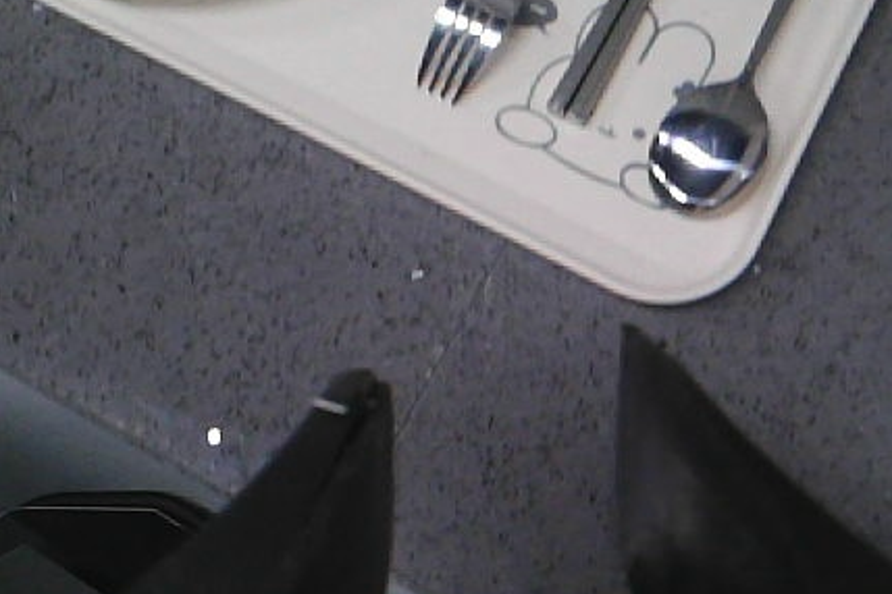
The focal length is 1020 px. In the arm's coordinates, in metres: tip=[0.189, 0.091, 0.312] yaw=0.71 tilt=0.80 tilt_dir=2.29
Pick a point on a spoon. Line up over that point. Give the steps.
Spoon: pixel (712, 142)
Where the gripper would land: (524, 564)
Offset right in the image ≈ 0.065 m
Offset up in the image ≈ 0.126 m
Image right, in the arm's axes = (cos(yaw), sin(yaw)) = (cos(0.71), sin(0.71)) = (0.758, 0.652)
Image up, in the arm's axes = (-sin(yaw), cos(yaw)) = (-0.652, 0.758)
Move = offset right · image right + offset up · image up = 0.065 · (0.758, 0.652) + 0.126 · (-0.652, 0.758) = (-0.033, 0.138) m
New position = tip + move = (0.189, 0.091) + (-0.033, 0.138) = (0.156, 0.229) m
Distance to move = √((-0.033)² + 0.138²) = 0.142 m
Lined up to begin with (within 0.02 m)? 0.142 ≥ 0.02, so no
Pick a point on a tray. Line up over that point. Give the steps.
Tray: pixel (315, 44)
Where the gripper would land: (524, 564)
Offset right in the image ≈ -0.070 m
Offset up in the image ≈ 0.172 m
Image right, in the arm's axes = (cos(yaw), sin(yaw)) = (cos(0.71), sin(0.71)) = (0.758, 0.652)
Image up, in the arm's axes = (-sin(yaw), cos(yaw)) = (-0.652, 0.758)
Move = offset right · image right + offset up · image up = -0.070 · (0.758, 0.652) + 0.172 · (-0.652, 0.758) = (-0.165, 0.085) m
New position = tip + move = (0.189, 0.091) + (-0.165, 0.085) = (0.024, 0.176) m
Distance to move = √((-0.165)² + 0.085²) = 0.186 m
Lined up to begin with (within 0.02 m)? 0.186 ≥ 0.02, so no
